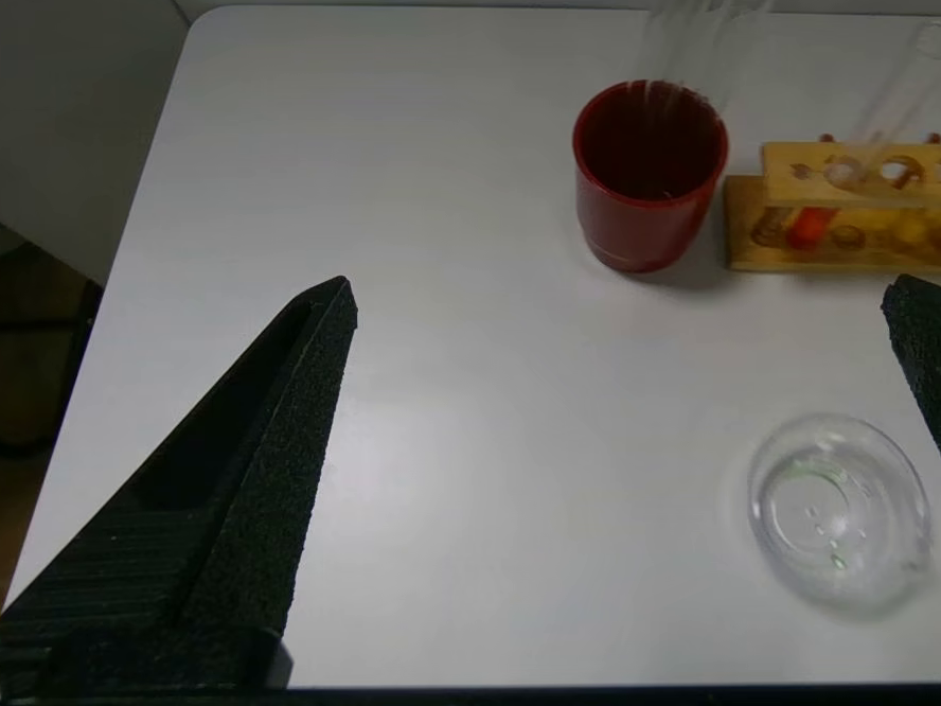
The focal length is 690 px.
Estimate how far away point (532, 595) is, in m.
0.359
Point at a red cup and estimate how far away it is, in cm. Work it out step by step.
Pixel: (650, 140)
Opposite edges: (650, 84), (650, 270)
Apparent span = 270 - 84 = 186 px
Actual span ~ 10.5 cm
Distance = focal length * actual span / apparent span = 690 * 10.5 / 186 = 39.0 cm
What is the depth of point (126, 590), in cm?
6.5
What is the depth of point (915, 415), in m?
0.391
